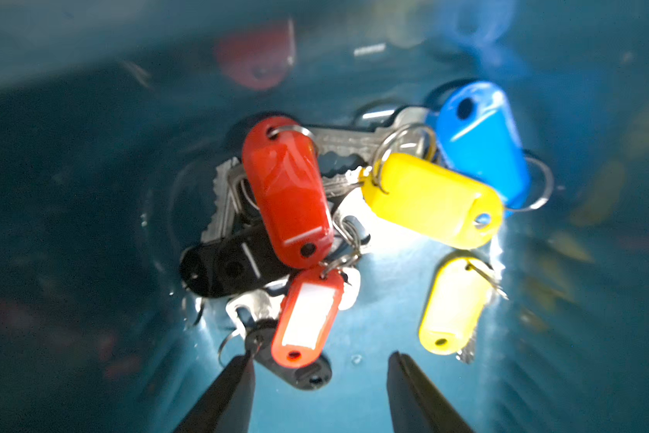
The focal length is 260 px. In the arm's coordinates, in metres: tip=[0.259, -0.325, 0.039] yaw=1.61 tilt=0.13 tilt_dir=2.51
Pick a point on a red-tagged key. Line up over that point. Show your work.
Red-tagged key: at (279, 160)
Going straight down, the gripper lands at: (312, 345)
Gap right in the image ≈ -0.009 m
Gap up in the image ≈ 0.069 m
Image right, in the arm's axes = (cos(yaw), sin(yaw)) = (cos(1.61), sin(1.61)) = (-0.039, 0.999)
Image up, in the arm's axes = (-sin(yaw), cos(yaw)) = (-0.999, -0.039)
Move = gap right × image right + gap up × image up = -0.009 × (-0.039, 0.999) + 0.069 × (-0.999, -0.039) = (-0.069, -0.012) m
Goal = tip + move = (0.259, -0.325) + (-0.069, -0.012) = (0.190, -0.337) m
Length of the move = √((-0.069)² + (-0.012)²) = 0.070 m
Lined up already (within 0.02 m)? 0.070 ≥ 0.02, so no
